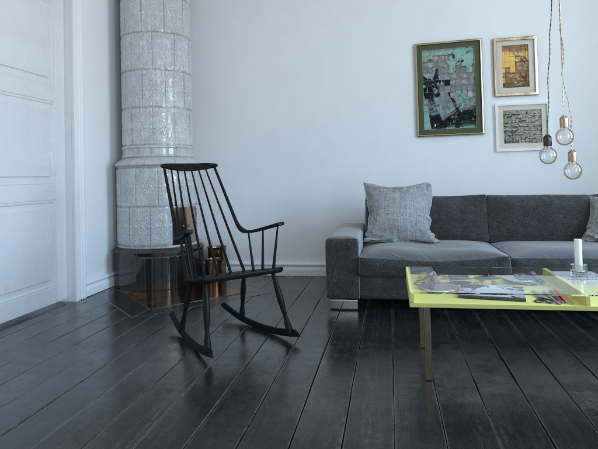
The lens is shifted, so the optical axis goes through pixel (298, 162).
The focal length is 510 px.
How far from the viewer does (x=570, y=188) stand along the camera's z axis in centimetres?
426

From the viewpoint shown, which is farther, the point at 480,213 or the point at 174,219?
the point at 480,213

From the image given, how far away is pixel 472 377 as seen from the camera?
2.26 meters

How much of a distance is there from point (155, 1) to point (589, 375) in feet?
12.9

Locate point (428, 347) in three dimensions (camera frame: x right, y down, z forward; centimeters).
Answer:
(57, 80, 224)

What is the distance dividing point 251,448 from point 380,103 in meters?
3.32

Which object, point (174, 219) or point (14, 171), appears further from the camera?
point (14, 171)

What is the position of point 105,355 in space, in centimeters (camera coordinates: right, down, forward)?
(-100, 99, 266)

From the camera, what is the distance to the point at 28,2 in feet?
11.6

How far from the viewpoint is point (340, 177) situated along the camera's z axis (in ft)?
15.1

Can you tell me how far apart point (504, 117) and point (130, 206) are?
10.6ft

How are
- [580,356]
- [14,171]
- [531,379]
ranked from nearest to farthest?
1. [531,379]
2. [580,356]
3. [14,171]

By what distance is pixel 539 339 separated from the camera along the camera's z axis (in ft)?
8.99

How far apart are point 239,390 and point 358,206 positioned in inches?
101

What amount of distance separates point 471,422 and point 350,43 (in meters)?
3.42

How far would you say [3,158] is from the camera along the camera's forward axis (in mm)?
3272

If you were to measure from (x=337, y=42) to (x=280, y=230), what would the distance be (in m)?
1.77

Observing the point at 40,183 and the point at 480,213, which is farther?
the point at 480,213

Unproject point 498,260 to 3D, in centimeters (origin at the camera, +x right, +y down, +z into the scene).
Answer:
(125, 61, 323)

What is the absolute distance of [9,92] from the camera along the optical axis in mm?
3350

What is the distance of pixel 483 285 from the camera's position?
9224mm

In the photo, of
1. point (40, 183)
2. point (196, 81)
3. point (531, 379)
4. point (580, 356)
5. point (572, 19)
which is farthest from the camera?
point (196, 81)

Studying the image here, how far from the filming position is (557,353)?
2.53 metres
